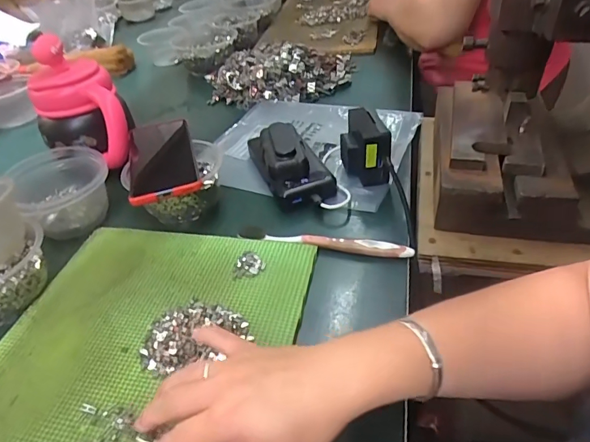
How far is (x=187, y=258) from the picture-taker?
457 millimetres

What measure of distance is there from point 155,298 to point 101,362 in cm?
7.4

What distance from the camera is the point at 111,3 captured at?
1.322 metres

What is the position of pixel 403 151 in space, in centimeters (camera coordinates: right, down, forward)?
(14.8, -9.6, 60.0)

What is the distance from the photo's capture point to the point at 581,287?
1.023 ft

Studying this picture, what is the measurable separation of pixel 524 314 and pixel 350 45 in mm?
770

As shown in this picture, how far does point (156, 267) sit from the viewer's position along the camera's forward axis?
0.451 metres

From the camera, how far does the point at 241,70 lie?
2.602 ft

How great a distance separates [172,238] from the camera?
1.593ft

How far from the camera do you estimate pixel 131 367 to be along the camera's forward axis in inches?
14.22

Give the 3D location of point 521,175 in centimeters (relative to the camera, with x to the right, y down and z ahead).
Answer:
(23.1, -4.6, 44.7)

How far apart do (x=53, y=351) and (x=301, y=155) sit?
1.073 feet

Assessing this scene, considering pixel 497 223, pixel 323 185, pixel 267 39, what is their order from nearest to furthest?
pixel 497 223 < pixel 323 185 < pixel 267 39

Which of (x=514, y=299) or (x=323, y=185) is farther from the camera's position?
(x=323, y=185)

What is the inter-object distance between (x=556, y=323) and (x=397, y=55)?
0.761 m

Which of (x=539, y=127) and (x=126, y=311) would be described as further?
(x=539, y=127)

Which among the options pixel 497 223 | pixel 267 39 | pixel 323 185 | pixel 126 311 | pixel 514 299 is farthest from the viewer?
pixel 267 39

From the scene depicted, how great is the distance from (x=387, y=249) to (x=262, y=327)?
0.148 meters

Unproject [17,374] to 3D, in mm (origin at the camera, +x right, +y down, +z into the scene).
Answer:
(-234, 130, 370)

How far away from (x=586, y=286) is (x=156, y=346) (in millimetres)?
332

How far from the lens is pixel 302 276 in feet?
1.382

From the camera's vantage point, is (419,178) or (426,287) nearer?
(426,287)

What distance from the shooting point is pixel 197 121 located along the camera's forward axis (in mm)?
796
